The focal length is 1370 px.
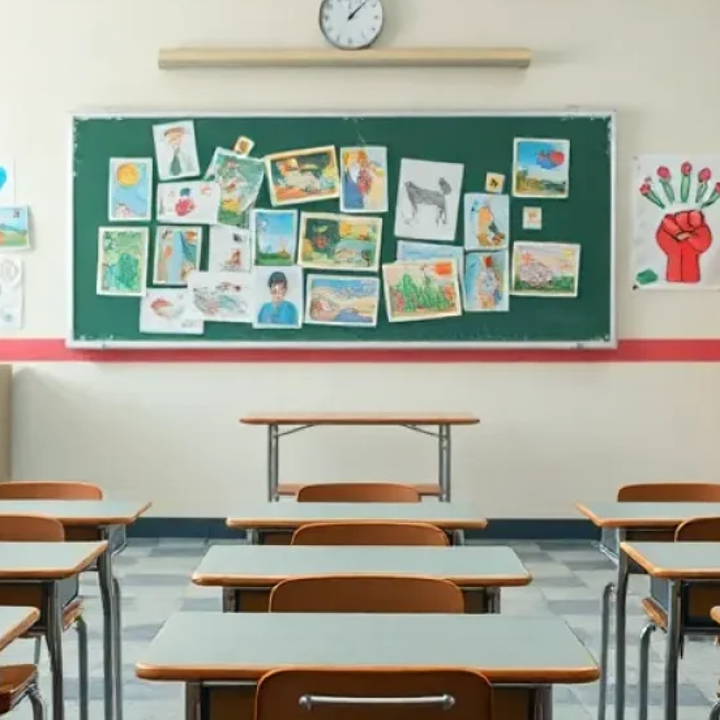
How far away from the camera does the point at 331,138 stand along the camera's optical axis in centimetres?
729

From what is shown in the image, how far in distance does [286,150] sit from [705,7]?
92.9 inches

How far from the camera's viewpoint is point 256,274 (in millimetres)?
7314

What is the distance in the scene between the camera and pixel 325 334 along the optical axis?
24.1ft

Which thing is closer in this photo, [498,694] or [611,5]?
[498,694]

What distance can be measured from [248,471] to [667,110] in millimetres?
2969

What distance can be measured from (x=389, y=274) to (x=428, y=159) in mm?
645

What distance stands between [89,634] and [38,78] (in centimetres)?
333

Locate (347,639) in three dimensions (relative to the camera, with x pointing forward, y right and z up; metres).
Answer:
(2.38, -0.02, -0.49)

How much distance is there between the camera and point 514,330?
288 inches

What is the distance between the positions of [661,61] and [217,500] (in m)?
3.36

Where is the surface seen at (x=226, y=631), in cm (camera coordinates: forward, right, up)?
(243, -24, -48)

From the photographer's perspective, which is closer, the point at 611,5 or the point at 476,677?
the point at 476,677

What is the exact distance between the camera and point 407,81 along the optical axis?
287 inches

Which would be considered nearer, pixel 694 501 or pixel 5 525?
pixel 5 525

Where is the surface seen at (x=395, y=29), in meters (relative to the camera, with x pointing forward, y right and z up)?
(7.31, 0.19, 1.77)

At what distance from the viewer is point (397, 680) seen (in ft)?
6.54

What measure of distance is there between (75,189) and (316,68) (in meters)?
1.45

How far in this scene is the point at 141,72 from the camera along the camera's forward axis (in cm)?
732

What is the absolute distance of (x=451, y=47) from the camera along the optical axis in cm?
727

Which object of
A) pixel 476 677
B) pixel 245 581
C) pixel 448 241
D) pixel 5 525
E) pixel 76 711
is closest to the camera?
pixel 476 677

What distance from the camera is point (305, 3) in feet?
24.0

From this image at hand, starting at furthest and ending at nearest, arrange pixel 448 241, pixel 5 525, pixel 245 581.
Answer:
pixel 448 241, pixel 5 525, pixel 245 581
